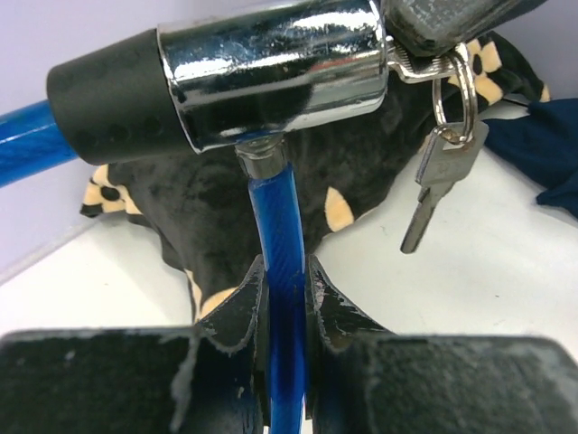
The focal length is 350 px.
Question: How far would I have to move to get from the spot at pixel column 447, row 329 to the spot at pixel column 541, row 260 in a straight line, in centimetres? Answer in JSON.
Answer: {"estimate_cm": 14.9}

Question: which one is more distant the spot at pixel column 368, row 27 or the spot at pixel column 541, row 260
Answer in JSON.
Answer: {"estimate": "spot at pixel column 541, row 260"}

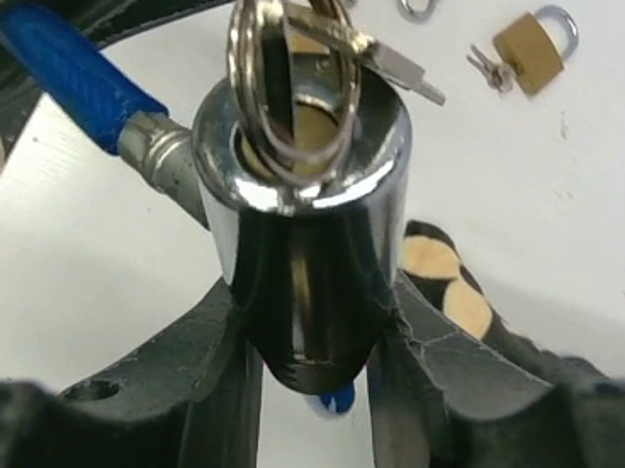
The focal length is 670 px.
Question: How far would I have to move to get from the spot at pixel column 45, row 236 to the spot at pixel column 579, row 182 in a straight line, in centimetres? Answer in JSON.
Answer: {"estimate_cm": 48.6}

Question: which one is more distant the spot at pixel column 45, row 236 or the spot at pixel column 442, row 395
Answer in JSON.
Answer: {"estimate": "spot at pixel column 45, row 236"}

